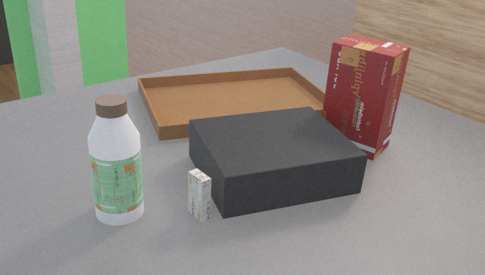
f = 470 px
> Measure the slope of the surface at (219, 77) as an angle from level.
90°
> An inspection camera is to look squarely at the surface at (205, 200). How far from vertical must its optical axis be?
90°
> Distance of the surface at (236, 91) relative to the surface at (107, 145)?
406 mm
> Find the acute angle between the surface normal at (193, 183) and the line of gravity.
90°
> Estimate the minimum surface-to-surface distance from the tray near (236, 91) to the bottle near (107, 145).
139 mm
